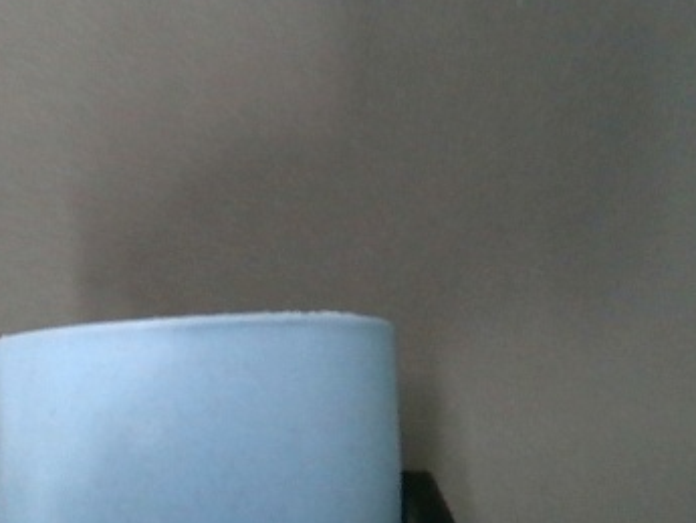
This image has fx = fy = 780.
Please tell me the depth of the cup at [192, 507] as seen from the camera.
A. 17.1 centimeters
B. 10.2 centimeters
B. 10.2 centimeters
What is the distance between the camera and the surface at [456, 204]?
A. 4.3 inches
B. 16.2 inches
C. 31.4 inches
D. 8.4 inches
D. 8.4 inches
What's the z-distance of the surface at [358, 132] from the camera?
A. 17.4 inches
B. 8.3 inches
B. 8.3 inches
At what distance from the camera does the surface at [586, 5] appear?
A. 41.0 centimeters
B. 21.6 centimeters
B. 21.6 centimeters
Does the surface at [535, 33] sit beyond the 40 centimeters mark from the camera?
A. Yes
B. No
B. No
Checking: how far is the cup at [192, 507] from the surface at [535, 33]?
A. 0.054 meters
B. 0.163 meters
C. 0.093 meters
B. 0.163 meters
